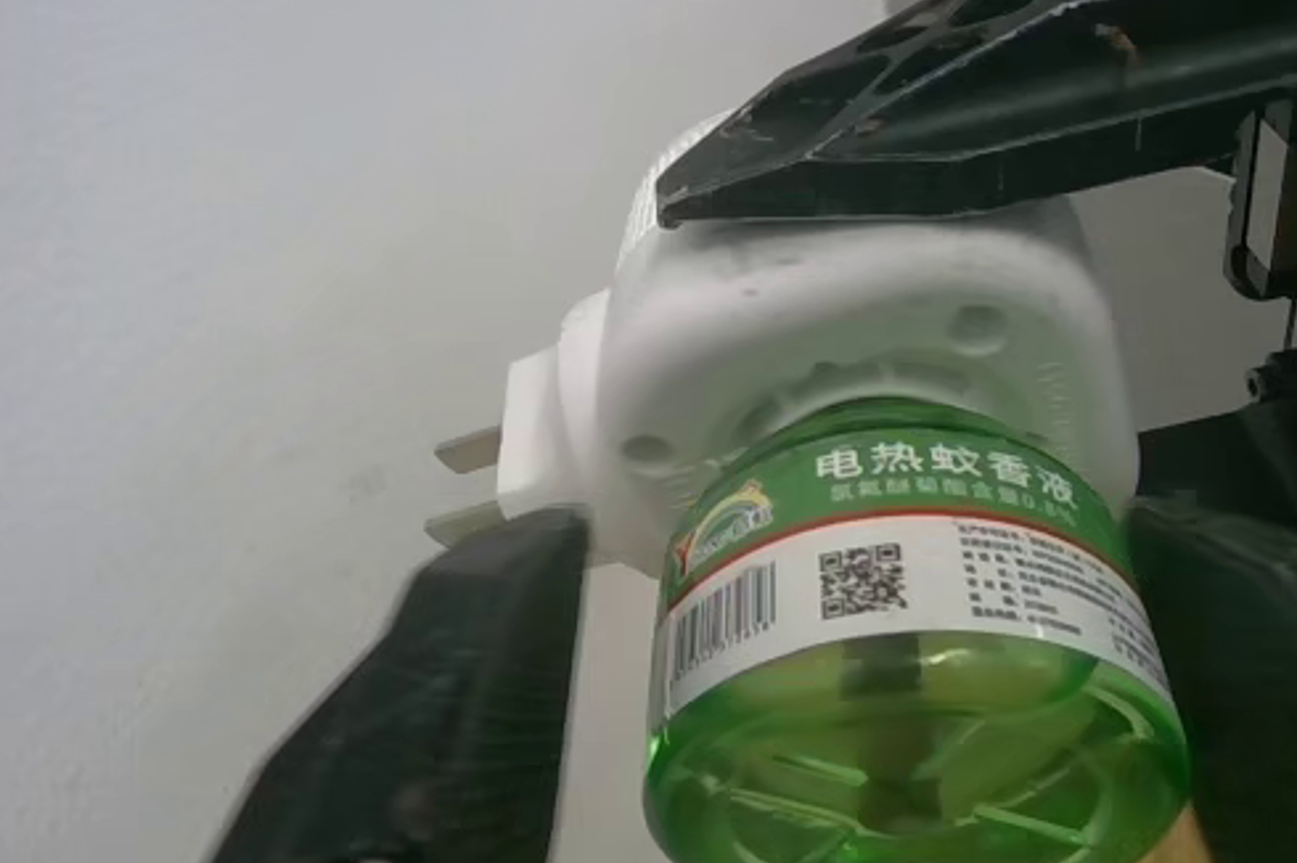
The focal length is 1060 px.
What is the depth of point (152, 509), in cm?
16.0
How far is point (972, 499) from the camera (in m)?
0.08
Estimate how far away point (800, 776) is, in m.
0.08
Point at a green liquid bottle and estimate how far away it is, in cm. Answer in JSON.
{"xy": [917, 724], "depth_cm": 7.3}
